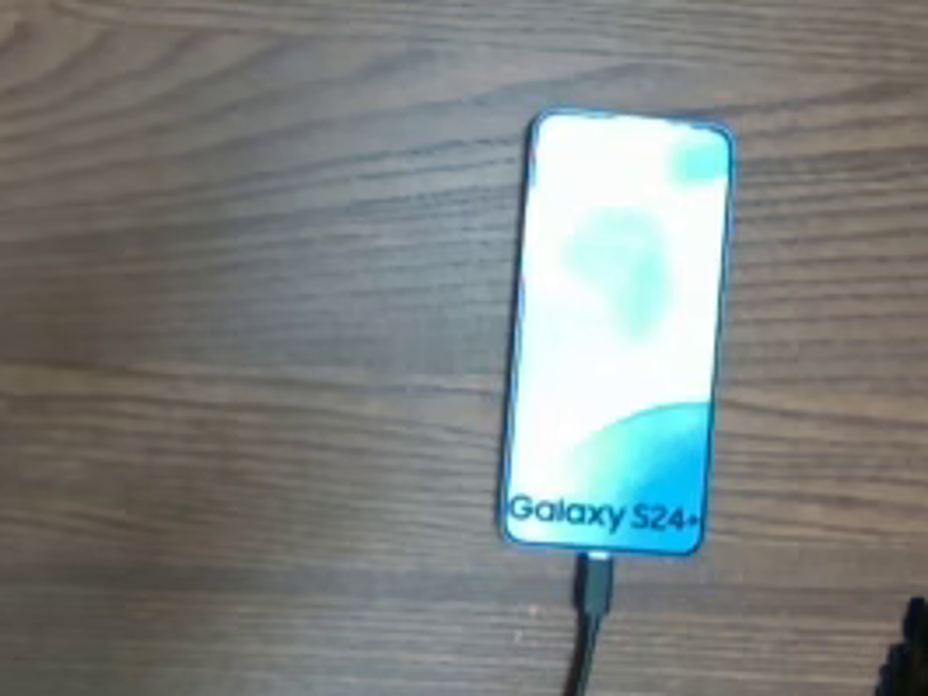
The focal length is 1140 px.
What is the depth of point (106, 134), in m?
0.409
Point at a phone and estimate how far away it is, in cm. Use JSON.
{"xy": [625, 208], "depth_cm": 41.3}
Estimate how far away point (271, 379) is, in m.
0.411
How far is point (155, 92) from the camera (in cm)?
41.0
